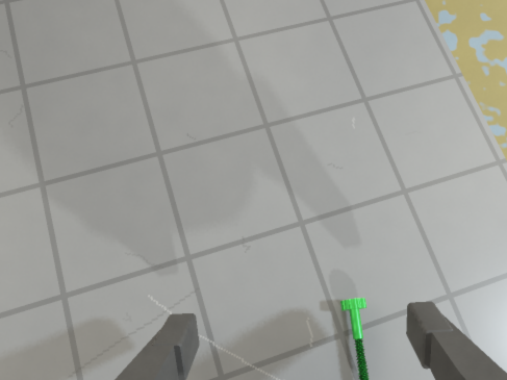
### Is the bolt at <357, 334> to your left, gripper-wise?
no

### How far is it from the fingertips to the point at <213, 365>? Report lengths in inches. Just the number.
1.7

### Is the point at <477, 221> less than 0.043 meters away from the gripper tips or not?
no

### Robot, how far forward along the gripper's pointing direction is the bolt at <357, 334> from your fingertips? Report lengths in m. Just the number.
0.016

